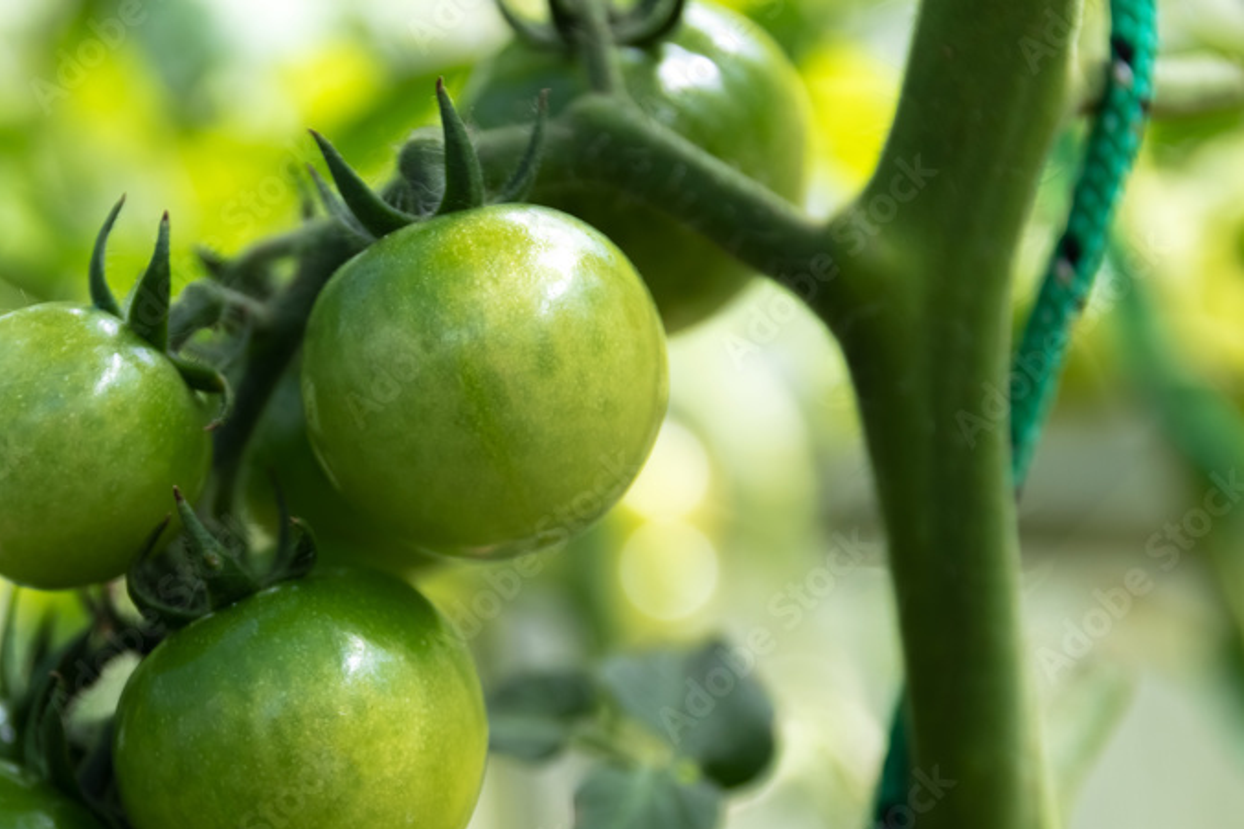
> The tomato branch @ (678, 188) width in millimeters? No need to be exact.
10 mm
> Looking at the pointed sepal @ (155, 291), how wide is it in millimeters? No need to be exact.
5 mm
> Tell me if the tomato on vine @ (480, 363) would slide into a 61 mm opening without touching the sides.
yes
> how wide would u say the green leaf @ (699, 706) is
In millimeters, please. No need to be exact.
18 mm
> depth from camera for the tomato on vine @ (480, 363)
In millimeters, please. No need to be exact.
308 mm
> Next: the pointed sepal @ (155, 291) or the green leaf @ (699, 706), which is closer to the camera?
the pointed sepal
